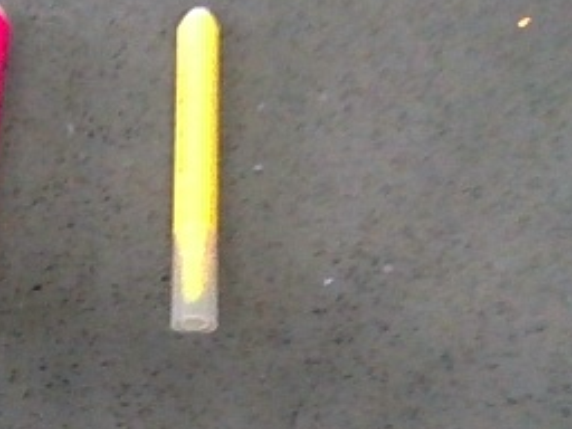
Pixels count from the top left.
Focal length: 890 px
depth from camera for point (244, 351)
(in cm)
roughly 29.8 centimetres
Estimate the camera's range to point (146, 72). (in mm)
roughly 352 millimetres
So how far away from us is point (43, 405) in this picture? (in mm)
roughly 274 millimetres
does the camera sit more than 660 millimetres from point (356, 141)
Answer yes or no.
no
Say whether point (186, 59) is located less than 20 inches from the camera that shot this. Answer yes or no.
yes
